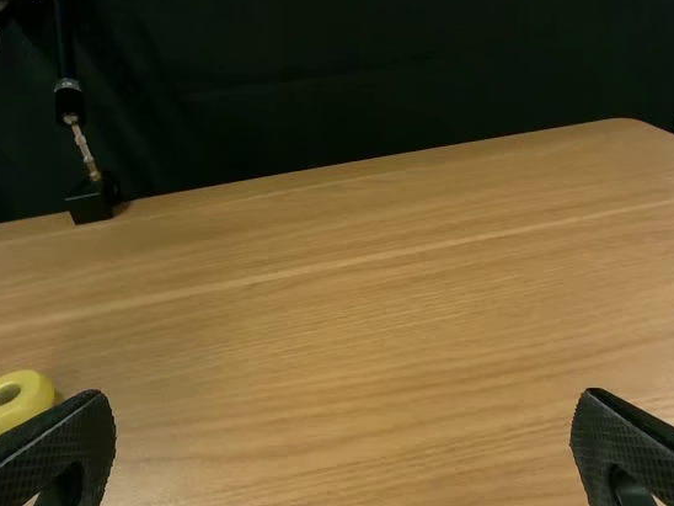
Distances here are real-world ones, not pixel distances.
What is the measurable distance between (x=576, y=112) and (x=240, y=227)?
1.901ft

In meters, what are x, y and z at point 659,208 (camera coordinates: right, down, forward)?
(0.298, -0.041, 0.434)

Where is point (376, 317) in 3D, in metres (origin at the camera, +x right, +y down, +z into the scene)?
(0.030, 0.048, 0.357)

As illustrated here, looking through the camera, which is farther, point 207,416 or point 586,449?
point 207,416

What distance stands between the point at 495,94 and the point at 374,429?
2.011 ft

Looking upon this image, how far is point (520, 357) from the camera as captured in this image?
0.31 metres

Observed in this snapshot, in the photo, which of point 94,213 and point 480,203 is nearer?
point 480,203

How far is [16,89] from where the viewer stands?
625 mm

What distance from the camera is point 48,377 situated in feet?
1.14

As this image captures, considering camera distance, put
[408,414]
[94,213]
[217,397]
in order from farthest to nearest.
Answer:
[94,213], [217,397], [408,414]

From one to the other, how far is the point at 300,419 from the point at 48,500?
213mm

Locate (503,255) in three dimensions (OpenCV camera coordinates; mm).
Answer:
(141, 2, 402)

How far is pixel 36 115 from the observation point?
645 millimetres

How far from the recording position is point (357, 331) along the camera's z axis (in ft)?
1.14

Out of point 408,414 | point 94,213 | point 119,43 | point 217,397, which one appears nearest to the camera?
point 408,414

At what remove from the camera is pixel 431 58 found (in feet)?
2.27

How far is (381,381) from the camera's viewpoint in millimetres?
304

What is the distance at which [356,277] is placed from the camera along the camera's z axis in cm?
40.3

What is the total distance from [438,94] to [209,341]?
0.54m

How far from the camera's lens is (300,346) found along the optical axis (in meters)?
0.34

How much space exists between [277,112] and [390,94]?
0.17m

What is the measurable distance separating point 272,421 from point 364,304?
120 millimetres

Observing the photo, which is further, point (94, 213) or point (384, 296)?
point (94, 213)
